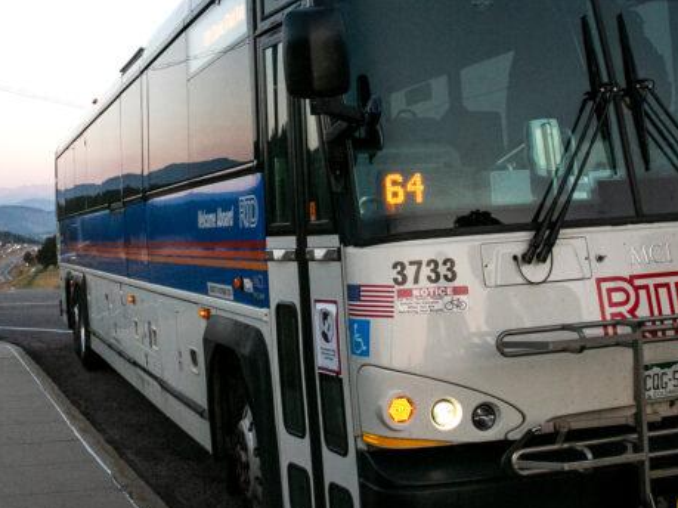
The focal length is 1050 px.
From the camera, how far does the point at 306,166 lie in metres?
4.82

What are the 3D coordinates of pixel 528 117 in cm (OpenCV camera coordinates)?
(81, -59, 452)

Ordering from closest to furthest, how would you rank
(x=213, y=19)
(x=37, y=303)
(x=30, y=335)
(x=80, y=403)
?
(x=213, y=19), (x=80, y=403), (x=30, y=335), (x=37, y=303)

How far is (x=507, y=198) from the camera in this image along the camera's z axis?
4.42 m

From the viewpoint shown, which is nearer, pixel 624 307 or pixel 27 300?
pixel 624 307

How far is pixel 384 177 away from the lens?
4384mm

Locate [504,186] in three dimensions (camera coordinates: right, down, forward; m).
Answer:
(0.69, -0.29, 4.43)

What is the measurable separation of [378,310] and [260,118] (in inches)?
66.2

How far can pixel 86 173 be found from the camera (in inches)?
518

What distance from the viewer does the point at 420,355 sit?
13.9 feet

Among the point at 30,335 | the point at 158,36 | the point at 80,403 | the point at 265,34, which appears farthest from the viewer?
the point at 30,335

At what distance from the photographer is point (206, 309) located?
22.5 ft

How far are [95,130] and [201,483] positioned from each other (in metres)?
5.75

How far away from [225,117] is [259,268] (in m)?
1.18

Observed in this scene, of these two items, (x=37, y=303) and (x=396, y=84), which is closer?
(x=396, y=84)

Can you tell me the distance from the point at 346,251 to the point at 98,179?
8210 millimetres

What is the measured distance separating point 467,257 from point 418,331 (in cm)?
36

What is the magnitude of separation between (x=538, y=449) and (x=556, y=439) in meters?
0.28

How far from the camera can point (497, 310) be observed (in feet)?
14.1

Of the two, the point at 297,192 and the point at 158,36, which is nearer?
the point at 297,192

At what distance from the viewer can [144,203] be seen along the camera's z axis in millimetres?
9068

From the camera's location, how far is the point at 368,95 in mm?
4400

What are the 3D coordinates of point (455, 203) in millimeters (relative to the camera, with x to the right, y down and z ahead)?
(481, -214, 4366)
